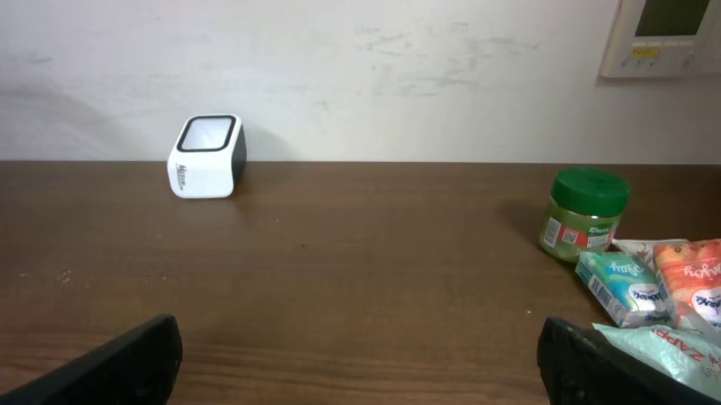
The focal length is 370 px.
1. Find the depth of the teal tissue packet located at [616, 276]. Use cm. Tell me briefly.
The distance between the lens and the teal tissue packet located at [616, 276] is 31.2 cm.
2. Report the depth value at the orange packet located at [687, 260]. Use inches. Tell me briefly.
The orange packet located at [687, 260] lies at roughly 11.4 in from the camera.
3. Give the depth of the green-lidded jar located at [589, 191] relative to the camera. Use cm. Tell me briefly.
From the lens, the green-lidded jar located at [589, 191] is about 34.8 cm away.
